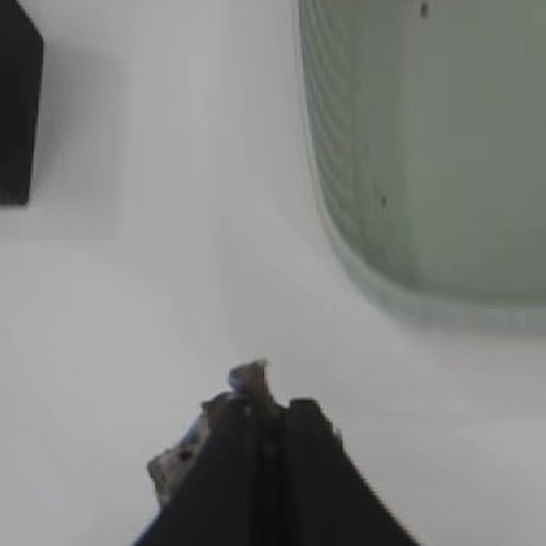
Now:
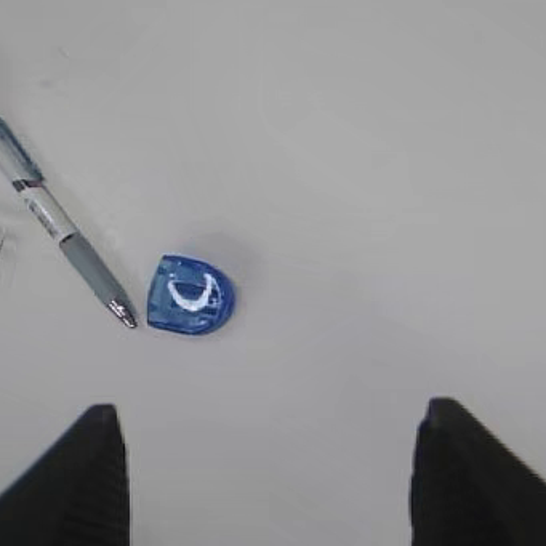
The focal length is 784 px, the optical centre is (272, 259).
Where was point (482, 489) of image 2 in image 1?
on the gripper
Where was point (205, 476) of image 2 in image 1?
out of view
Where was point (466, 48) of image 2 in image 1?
out of view
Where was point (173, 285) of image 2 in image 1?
out of view
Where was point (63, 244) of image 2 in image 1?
out of view
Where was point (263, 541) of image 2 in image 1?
out of view
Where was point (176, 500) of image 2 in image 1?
out of view
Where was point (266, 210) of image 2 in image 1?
out of view
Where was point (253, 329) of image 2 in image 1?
out of view
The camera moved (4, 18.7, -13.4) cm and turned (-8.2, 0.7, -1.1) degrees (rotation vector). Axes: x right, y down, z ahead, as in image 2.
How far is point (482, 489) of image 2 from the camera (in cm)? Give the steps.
In image 1: it moves with the camera, so can't triangulate
Depth by eye ~ 8.9 cm
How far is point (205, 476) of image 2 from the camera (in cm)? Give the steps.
In image 1: out of view, so can't triangulate
Depth by eye ~ 37.7 cm
